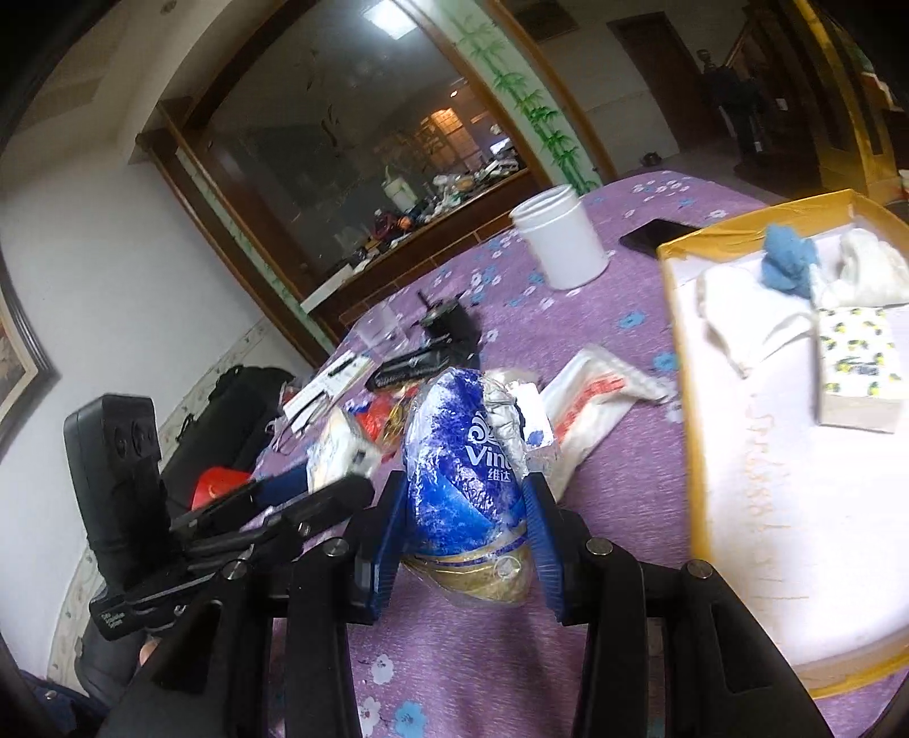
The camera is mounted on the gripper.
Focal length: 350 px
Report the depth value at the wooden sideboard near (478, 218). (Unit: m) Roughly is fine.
1.21 meters
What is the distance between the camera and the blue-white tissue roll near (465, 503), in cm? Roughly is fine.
10 centimeters
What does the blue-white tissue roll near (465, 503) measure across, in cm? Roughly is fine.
3 centimeters
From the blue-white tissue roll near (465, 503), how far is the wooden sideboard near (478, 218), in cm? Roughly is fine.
131 centimeters
